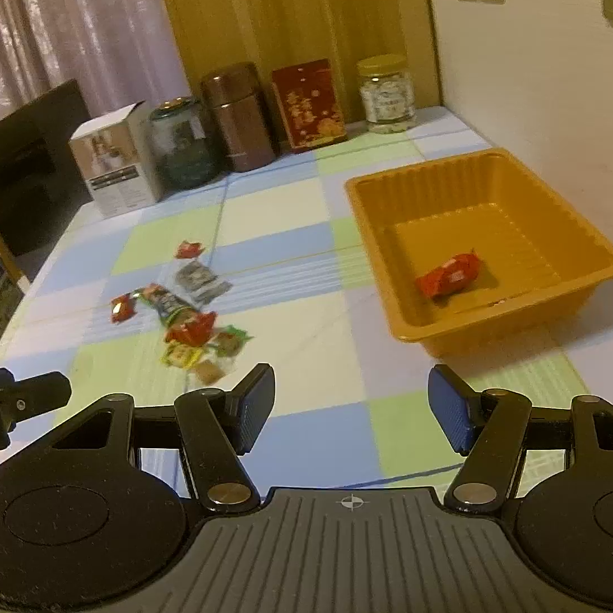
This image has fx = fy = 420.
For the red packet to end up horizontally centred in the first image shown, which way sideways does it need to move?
left
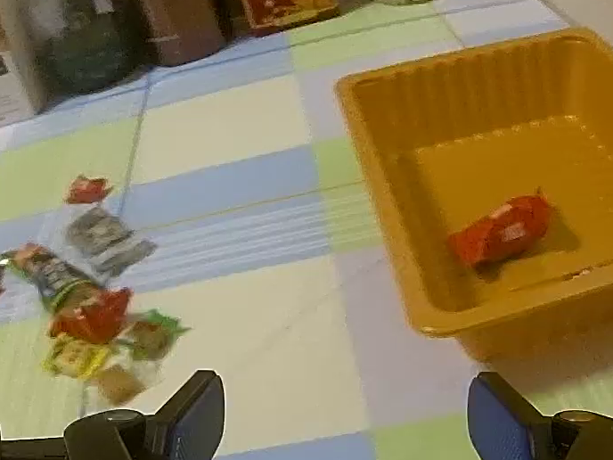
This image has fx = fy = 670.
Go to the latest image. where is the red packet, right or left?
right
